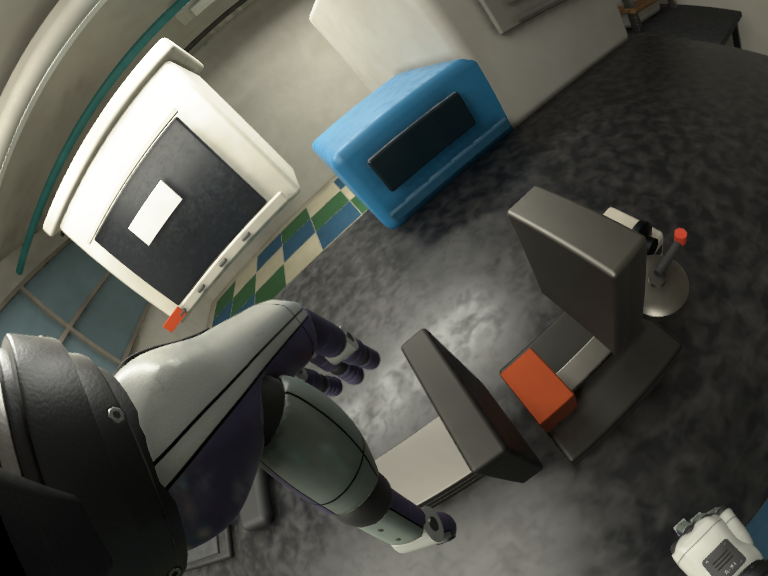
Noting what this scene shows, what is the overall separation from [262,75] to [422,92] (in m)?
4.390

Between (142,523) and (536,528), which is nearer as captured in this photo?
(142,523)

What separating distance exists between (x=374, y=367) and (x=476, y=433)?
5.08 inches

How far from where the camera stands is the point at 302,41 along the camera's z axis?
3644 millimetres

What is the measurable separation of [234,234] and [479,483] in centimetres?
225.1

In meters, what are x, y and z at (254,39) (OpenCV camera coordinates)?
(-1.946, -3.734, 3.384)

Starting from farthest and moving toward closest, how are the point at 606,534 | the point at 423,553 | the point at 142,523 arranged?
the point at 423,553
the point at 606,534
the point at 142,523

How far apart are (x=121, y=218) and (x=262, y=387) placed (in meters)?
2.598

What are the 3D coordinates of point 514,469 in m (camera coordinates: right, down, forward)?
(0.138, 0.191, 0.272)

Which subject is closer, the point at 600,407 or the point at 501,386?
the point at 600,407

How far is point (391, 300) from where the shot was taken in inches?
33.29

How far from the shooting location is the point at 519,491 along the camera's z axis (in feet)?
1.262

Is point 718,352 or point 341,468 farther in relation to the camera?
point 718,352

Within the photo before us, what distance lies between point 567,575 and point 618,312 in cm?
39.0

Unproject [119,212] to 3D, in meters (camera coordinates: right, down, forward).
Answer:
(-1.965, -0.561, 1.698)

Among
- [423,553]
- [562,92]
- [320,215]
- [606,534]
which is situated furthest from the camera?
[320,215]

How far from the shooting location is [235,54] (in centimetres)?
341.5

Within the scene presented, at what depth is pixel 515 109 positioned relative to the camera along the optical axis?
3.060ft

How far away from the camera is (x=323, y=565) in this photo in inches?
18.37

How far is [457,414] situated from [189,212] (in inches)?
91.33

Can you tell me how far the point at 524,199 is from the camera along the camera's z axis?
0.945 feet

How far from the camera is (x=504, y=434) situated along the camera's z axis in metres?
0.259

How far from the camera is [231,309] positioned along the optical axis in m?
4.374
